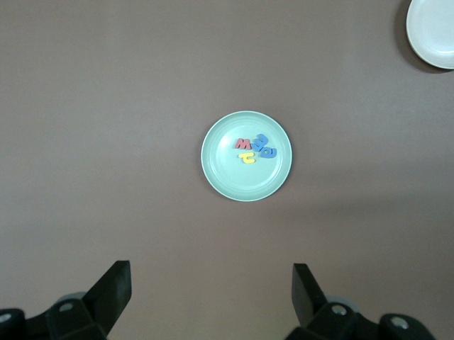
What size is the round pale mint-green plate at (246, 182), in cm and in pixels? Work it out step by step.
Actual size ≈ 20.0 cm
Edge pixels: (201, 156), (291, 156)
Size in the image = 291 - 201 = 90 px
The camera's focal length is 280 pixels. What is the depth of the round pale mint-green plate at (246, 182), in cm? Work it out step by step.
Distance from the camera = focal length · actual size / size in the image = 280 · 20.0 / 90 = 62.2 cm
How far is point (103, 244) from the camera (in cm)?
67.0
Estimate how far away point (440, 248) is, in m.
0.63
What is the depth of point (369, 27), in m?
0.59
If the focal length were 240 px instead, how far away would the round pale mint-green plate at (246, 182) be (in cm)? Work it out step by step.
Distance from the camera = focal length · actual size / size in the image = 240 · 20.0 / 90 = 53.3 cm
